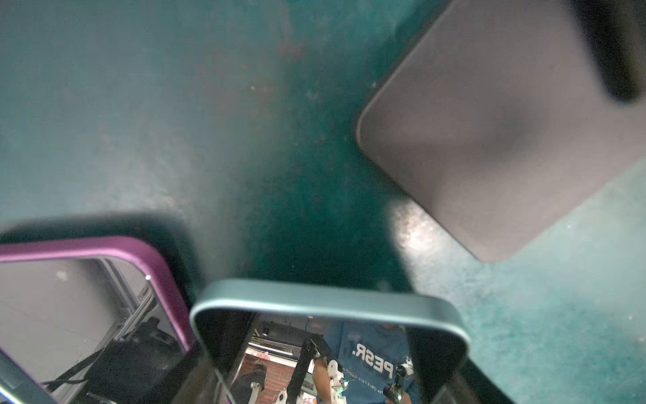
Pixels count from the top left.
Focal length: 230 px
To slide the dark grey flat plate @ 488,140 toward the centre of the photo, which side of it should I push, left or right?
right
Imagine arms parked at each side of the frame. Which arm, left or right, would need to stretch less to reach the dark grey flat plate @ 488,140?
right
